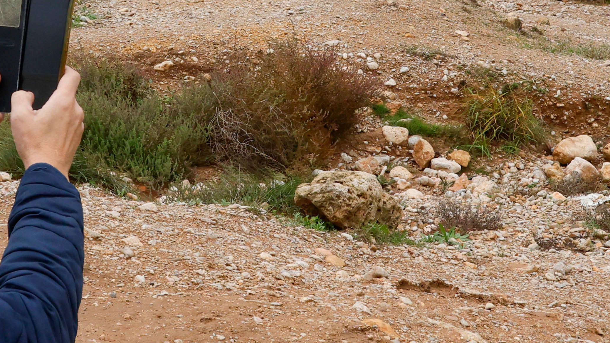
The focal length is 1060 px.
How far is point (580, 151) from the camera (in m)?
7.70
